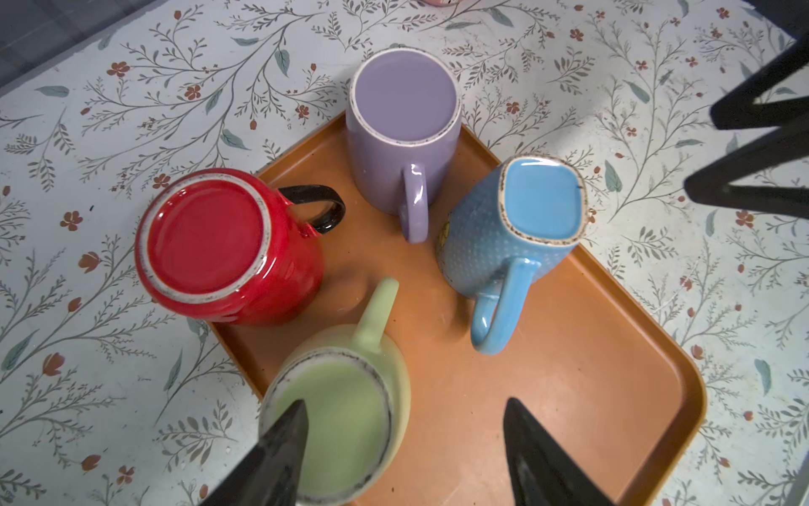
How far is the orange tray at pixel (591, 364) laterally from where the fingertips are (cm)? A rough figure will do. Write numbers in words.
Sixteen centimetres right

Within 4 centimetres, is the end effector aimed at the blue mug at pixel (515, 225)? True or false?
False

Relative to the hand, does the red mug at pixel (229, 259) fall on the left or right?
Left

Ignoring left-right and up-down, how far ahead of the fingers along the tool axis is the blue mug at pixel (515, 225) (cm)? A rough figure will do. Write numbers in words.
Eight centimetres

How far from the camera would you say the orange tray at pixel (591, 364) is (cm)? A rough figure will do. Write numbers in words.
Twenty-four centimetres

